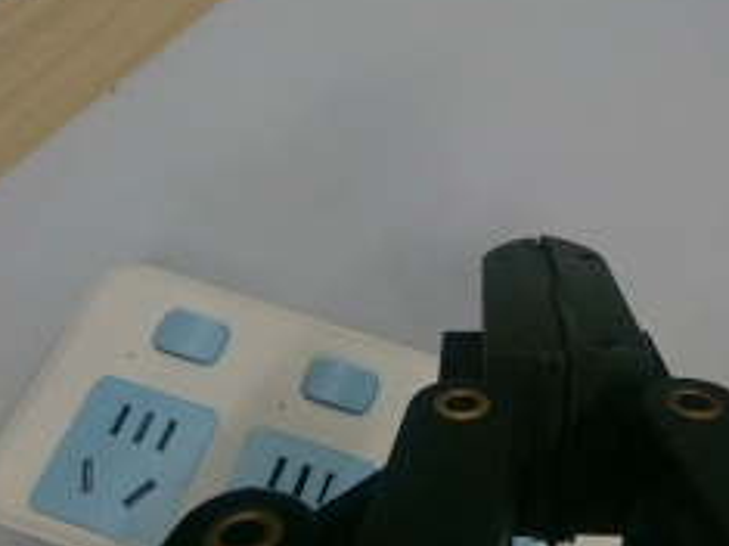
Which one is more in the foreground, the power strip at pixel (190, 423) or the spot at (482, 4)? -> power strip at pixel (190, 423)
Is the spot at (122, 85) farther from the camera than the spot at (97, 389), or is it the other way around? -> spot at (122, 85)
Where along the depth axis is the spot at (107, 178), counting from the camera (centimeters)? Just the number. -> 24.8
